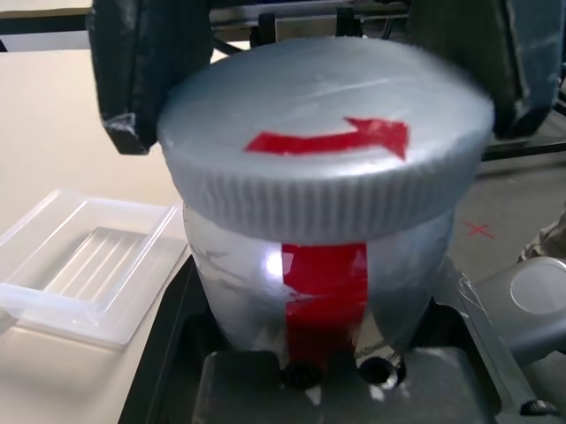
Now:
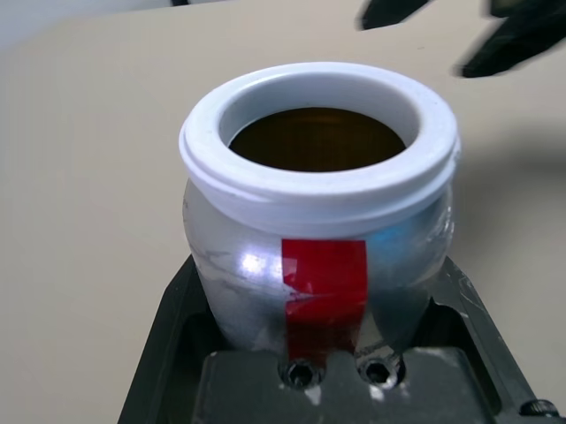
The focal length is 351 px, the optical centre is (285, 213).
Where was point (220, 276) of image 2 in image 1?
on the gripper
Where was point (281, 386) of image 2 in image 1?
on the gripper
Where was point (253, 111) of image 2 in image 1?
moved
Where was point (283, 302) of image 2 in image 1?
on the gripper
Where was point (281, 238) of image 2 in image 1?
moved
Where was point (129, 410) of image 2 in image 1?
on the gripper
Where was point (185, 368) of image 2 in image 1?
on the gripper
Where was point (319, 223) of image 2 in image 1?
moved
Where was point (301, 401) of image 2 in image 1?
on the gripper
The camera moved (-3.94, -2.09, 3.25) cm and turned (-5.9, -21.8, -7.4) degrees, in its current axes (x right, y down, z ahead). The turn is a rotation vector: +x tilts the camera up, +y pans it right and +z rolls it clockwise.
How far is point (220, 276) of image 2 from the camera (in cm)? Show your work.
Match in image 1: it moves with the camera, so can't triangulate
Depth by eye ≈ 6.7 cm
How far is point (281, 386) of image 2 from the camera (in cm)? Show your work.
Match in image 1: it moves with the camera, so can't triangulate
Depth by eye ≈ 5.6 cm
